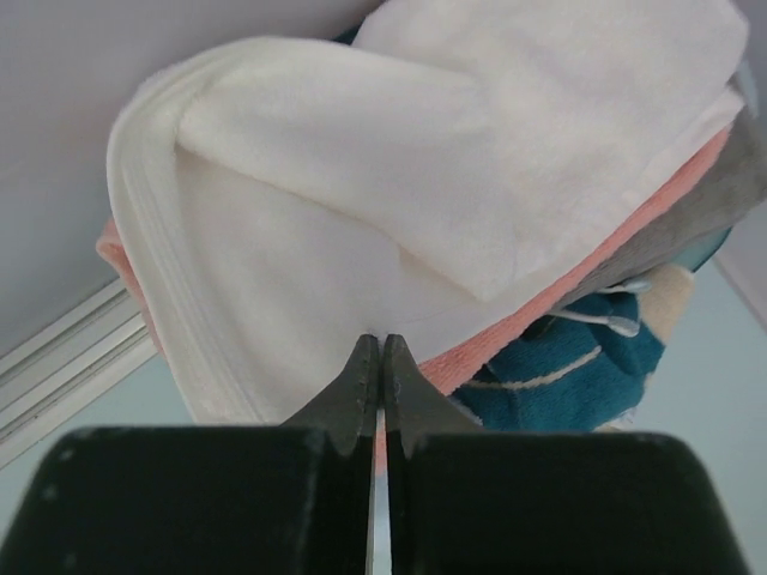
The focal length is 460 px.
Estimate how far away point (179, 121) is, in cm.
18.6
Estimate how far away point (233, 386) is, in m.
0.168
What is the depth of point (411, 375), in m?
0.105
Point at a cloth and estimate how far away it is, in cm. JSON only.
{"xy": [571, 376], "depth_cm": 25.4}
